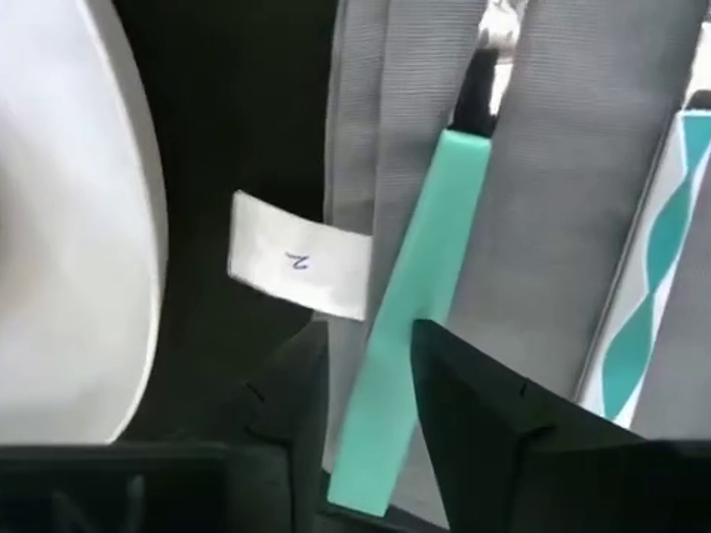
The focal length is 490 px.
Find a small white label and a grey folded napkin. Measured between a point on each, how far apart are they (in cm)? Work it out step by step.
Small white label: at (301, 277), depth ≈ 12.1 cm
Grey folded napkin: at (603, 176), depth ≈ 10.4 cm
Gap across the image ≈ 7.0 cm
Depth gap = 12.1 - 10.4 = 1.7 cm
Straight-line distance = sqrt(gap across the image^2 + depth gap^2) = sqrt(7.0^2 + 1.7^2) = 7.2 cm
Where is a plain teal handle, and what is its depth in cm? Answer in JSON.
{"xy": [403, 310], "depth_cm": 11.5}
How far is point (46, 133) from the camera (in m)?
0.126
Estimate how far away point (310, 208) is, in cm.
12.2
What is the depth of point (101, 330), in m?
0.161
